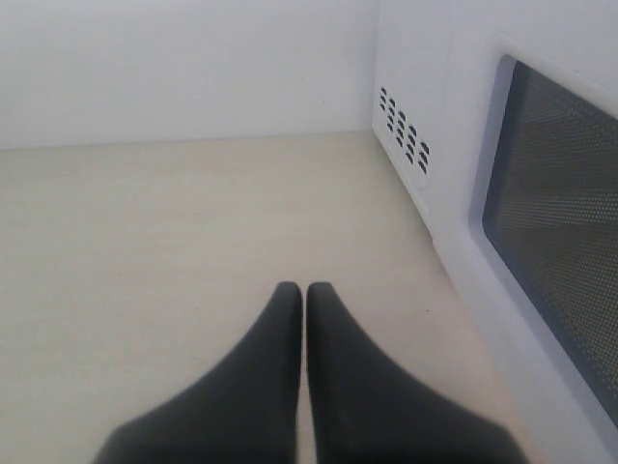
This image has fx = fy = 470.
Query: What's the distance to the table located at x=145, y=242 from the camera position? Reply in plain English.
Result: In camera coordinates, the table located at x=145, y=242 has a depth of 46.1cm.
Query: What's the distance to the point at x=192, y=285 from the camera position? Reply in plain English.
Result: In camera coordinates, the point at x=192, y=285 has a depth of 40.6cm.
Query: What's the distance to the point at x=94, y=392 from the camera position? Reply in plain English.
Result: In camera coordinates, the point at x=94, y=392 has a depth of 31.9cm.
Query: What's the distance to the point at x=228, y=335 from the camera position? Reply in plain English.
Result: In camera coordinates, the point at x=228, y=335 has a depth of 35.8cm.
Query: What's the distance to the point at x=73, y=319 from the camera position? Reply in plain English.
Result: In camera coordinates, the point at x=73, y=319 has a depth of 37.6cm.
